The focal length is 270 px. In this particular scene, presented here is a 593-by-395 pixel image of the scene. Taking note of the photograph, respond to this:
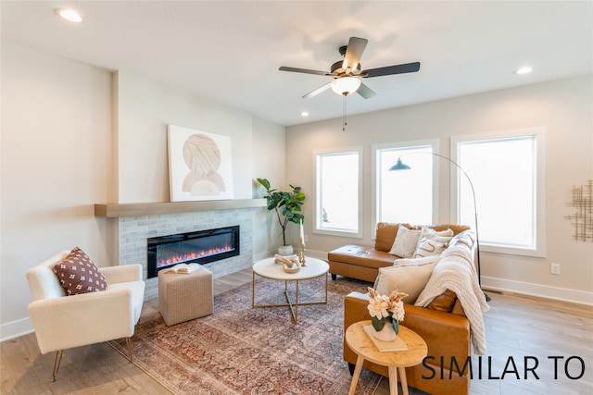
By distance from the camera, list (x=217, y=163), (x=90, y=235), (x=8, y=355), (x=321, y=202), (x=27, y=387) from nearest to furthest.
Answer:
(x=27, y=387) < (x=8, y=355) < (x=90, y=235) < (x=217, y=163) < (x=321, y=202)

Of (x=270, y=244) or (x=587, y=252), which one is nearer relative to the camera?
(x=587, y=252)

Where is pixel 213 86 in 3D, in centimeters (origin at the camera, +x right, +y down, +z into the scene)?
(-116, -156, 376)

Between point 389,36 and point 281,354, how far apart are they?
3055mm

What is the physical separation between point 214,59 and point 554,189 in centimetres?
459

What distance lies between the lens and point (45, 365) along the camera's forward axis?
7.23 ft

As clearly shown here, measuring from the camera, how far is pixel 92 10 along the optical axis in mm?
2148

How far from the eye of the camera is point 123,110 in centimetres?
331

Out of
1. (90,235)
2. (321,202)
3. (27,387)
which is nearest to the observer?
(27,387)

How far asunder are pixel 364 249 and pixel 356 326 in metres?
2.67

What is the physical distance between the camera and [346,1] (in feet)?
6.67

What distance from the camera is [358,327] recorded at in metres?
1.80

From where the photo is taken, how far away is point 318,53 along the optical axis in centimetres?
280

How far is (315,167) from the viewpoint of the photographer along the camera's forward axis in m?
5.66

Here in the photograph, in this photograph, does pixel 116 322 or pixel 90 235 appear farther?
pixel 90 235

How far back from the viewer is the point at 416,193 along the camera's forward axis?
4625mm

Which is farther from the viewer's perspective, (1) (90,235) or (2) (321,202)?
(2) (321,202)

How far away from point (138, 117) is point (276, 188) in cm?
302

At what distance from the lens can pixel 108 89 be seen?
3.33 metres

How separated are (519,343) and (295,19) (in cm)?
358

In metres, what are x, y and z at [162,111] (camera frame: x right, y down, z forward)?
(-1.85, -1.19, 3.70)

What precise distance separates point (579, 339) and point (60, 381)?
4546 mm

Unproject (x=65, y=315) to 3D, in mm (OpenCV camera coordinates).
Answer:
(-1692, 868, 1959)
